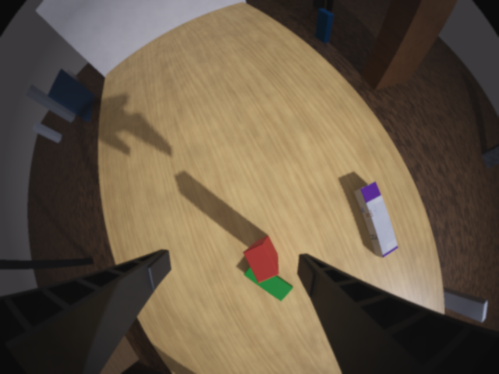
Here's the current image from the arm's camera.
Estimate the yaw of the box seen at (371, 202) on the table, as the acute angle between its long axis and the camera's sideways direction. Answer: 70°
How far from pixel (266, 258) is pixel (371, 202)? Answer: 20.1 centimetres
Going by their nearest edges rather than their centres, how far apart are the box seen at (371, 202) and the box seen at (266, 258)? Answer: 16.0 centimetres
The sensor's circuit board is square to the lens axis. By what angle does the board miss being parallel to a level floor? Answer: 14°
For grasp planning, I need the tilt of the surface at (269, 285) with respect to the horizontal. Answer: 0°
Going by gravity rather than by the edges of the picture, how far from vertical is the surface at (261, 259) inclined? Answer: 90°
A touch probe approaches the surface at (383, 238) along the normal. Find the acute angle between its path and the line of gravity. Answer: 1°
